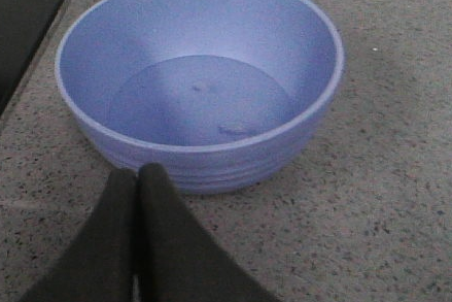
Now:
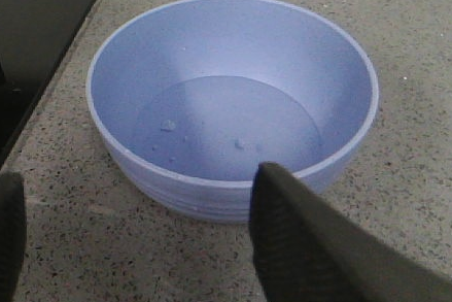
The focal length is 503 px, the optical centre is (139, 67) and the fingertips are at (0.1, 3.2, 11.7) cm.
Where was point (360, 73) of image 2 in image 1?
[325, 40]
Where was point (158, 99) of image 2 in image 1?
[132, 81]
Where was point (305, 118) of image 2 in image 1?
[276, 89]
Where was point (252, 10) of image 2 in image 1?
out of view
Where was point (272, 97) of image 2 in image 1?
[244, 72]
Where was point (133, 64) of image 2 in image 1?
[103, 47]
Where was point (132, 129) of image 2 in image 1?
[106, 111]
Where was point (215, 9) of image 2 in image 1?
out of view
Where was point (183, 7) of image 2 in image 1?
out of view
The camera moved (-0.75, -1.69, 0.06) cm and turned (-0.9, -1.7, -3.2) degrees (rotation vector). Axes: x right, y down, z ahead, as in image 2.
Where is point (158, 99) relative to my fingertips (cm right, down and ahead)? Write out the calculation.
Match in image 1: (132, 81)
Lens distortion: small
With the camera's turn undone = (132, 81) rotated by (0.9, 1.7, 3.2) degrees = (146, 73)
Parallax in y = 73 - 99 = -26 px
Pixels from centre = 73 - 67 = 6 px
Depth = (focal length * move down - pixels from centre * move ahead) / parallax = (503 * (-1.69) - 6 * 0.06) / (-26) = (-850.07 - 0.36) / (-26) = -850.43 / (-26) = 32.7 cm
Right of the camera = (x - centre x) * depth / focal length = (158 - 139) * 32.7 / 503 = 1.2 cm
Down from the camera = (y - centre y) * depth / focal length = (99 - 67) * 32.7 / 503 = 2.1 cm
Offset = (right, down, depth) - fingertips = (1.2, 2.1, 32.7) - (0.1, 3.2, 11.7) = (1.1, -1.1, 21.0) cm
Would the fingertips close on that exact spot? no
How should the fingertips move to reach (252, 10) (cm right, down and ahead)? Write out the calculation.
Match in image 1: out of view, so can't triangulate
Depth ≈ 31.8 cm
Right of the camera = (x - centre x) * depth / focal length = (252 - 139) * 31.8 / 503 = 7.1 cm
Down from the camera = (y - centre y) * depth / focal length = (10 - 67) * 31.8 / 503 = -3.6 cm
Offset = (right, down, depth) - fingertips = (7.1, -3.6, 31.8) - (0.1, 3.2, 11.7) = (7.0, -6.8, 20.1) cm
Would the fingertips close on that exact spot? no
